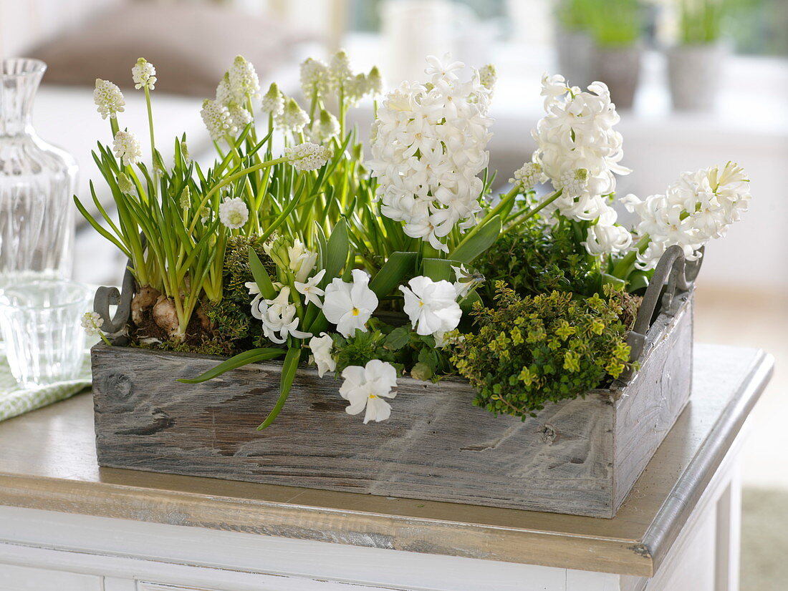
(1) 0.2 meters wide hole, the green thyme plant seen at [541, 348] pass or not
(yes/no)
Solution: Yes
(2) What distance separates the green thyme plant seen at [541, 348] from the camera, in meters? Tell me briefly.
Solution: Around 1.080 meters.
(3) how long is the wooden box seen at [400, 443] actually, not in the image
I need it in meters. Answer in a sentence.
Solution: It's about 0.422 meters long.
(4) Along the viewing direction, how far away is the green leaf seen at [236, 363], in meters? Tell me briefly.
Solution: 1.139 meters or so.
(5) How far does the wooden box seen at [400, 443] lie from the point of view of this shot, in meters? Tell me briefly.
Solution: Depth: 1.139 meters.
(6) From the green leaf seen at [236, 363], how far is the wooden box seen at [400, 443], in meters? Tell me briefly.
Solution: approx 0.133 meters
